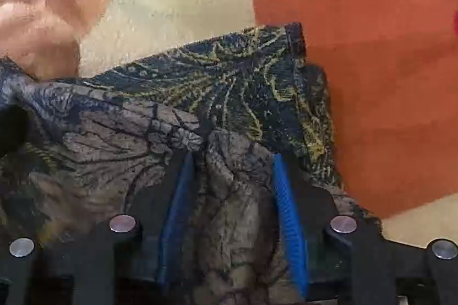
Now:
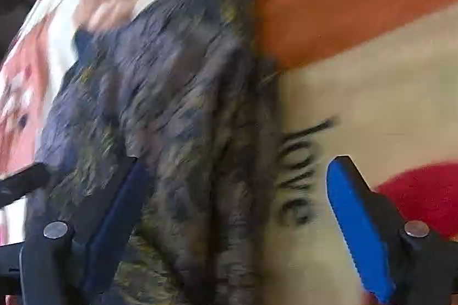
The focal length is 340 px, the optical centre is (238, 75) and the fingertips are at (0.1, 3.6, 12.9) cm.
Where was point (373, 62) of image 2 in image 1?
[449, 216]
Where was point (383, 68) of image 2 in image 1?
[457, 223]
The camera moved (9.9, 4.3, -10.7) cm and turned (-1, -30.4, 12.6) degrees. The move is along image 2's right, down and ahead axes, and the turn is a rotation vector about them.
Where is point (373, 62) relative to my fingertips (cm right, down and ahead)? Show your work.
Match in image 1: (449, 216)
Lens distortion: too large to triangulate
Depth by eye ≈ 15.6 cm
Right of the camera ≈ 6.6 cm
Down from the camera ≈ -0.6 cm
Offset = (right, down, depth) - fingertips = (6.6, -0.6, 15.6) - (0.1, 3.6, 12.9) = (6.5, -4.2, 2.7) cm
Would closing now pinch that exact spot? no
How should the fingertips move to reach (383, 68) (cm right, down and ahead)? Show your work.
Match in image 1: (457, 223)
Lens distortion: too large to triangulate
Depth by eye ≈ 15.2 cm
Right of the camera ≈ 6.9 cm
Down from the camera ≈ -0.3 cm
Offset = (right, down, depth) - fingertips = (6.9, -0.3, 15.2) - (0.1, 3.6, 12.9) = (6.8, -3.9, 2.3) cm
Would closing now pinch that exact spot? no
